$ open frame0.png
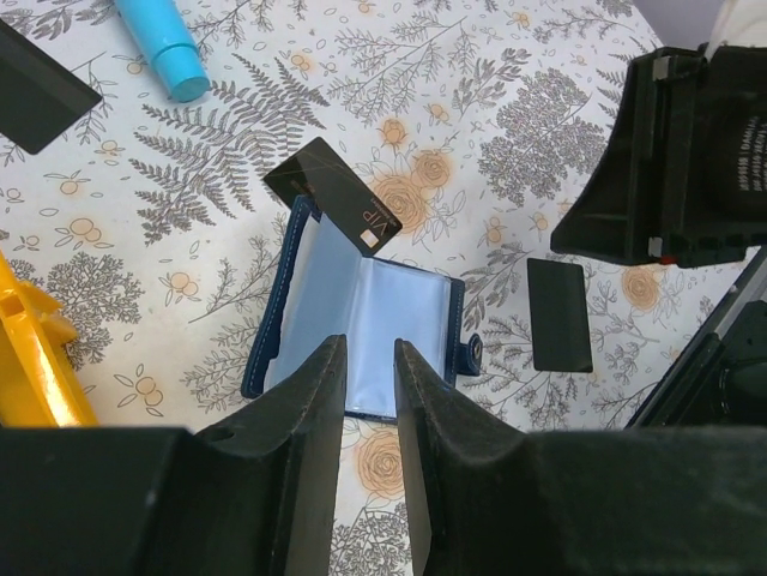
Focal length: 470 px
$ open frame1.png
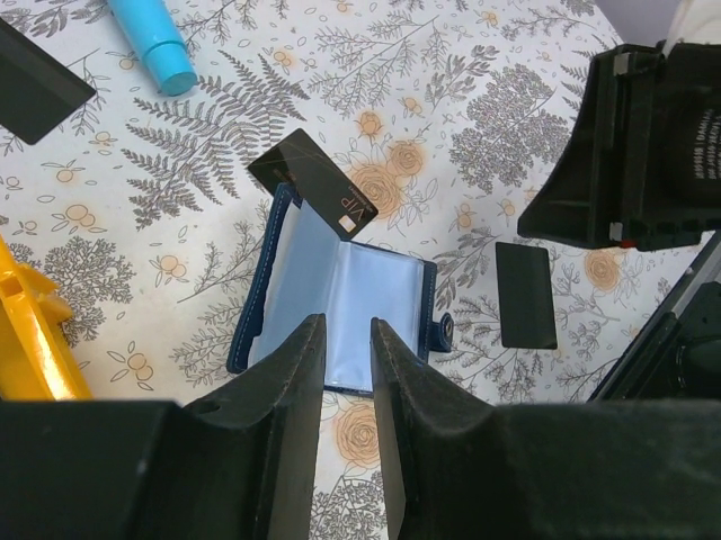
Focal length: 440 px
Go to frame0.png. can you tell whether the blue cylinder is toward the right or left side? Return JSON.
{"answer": "left"}
